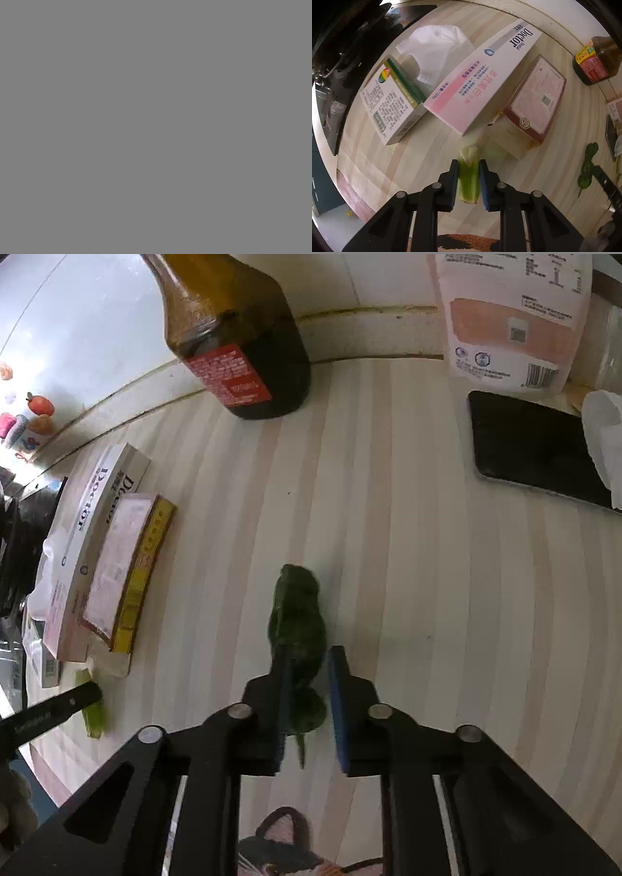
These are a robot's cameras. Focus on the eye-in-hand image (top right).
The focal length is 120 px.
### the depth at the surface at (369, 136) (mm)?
126 mm.

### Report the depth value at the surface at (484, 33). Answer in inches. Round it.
6 in.

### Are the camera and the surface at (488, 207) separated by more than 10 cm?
Nope.

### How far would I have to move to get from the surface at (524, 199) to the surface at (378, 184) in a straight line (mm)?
179 mm.

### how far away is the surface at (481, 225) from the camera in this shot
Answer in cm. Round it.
12 cm.

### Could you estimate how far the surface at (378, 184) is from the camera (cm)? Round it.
12 cm.

